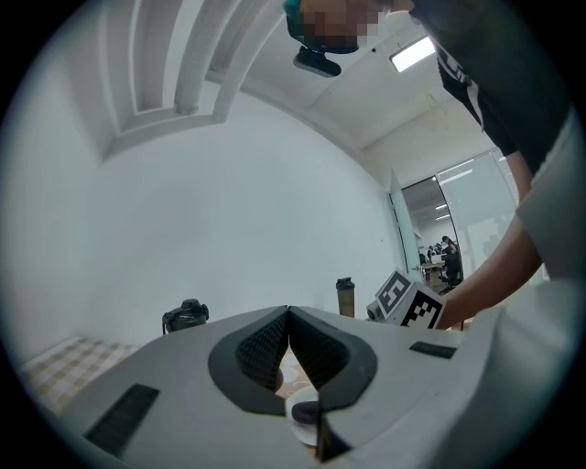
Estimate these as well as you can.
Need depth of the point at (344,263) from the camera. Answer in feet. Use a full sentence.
The range from the camera to the point at (344,263) is 3.1 ft.
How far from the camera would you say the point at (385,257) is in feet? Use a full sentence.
The scene depth at the point at (385,257) is 4.8 ft.
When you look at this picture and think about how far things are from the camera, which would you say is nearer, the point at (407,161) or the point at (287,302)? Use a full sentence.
Of the point at (407,161) and the point at (287,302), the one in front from the camera's view is the point at (287,302).
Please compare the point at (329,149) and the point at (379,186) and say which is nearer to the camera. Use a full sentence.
The point at (329,149) and the point at (379,186) differ in depth, and the closer of them is the point at (329,149).
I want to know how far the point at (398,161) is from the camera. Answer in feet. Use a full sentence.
The depth of the point at (398,161) is 7.0 ft.
